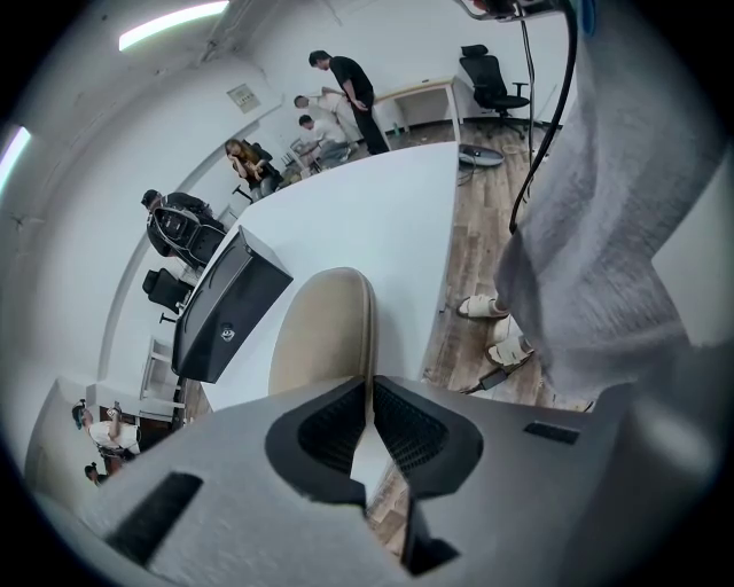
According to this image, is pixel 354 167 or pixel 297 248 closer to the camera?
pixel 297 248

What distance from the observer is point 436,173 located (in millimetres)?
200

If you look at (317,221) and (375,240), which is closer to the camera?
(375,240)

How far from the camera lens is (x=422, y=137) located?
163.4cm

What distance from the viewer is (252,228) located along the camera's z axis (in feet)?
1.445

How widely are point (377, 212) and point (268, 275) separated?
156 millimetres

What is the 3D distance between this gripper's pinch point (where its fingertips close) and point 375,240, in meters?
0.136

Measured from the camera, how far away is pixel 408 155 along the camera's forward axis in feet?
0.838

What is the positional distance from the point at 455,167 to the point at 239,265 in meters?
0.299

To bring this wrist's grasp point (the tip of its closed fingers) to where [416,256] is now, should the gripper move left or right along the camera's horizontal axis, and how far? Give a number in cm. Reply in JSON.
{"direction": "right", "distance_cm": 3.7}

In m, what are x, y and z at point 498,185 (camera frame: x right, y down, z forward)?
(0.866, -0.709, 0.892)

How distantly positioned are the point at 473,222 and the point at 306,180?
89.8cm

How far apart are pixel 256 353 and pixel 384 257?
0.619 feet

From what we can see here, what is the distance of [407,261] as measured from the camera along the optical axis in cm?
15.8

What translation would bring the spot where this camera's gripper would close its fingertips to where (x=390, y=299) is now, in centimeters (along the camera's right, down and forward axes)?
(1.1, -4.6, 3.9)

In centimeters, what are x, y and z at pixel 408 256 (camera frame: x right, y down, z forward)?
(3.8, -3.3, 16.0)

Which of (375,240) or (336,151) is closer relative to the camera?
(375,240)

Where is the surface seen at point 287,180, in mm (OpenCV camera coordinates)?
(-1230, -1685, 2243)

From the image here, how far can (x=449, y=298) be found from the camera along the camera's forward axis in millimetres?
777

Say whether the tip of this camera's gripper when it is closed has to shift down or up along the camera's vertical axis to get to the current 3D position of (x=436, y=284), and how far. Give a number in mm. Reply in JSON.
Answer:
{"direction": "up", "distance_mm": 58}

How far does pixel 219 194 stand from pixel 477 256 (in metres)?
3.068

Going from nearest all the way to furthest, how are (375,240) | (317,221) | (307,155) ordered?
1. (375,240)
2. (317,221)
3. (307,155)

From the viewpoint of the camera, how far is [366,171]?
0.288 meters

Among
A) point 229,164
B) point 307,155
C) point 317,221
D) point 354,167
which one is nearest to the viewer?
point 317,221

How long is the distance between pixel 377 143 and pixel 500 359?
223.0 cm

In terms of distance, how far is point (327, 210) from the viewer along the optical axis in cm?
27.6

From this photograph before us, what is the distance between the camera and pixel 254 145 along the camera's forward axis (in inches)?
53.91
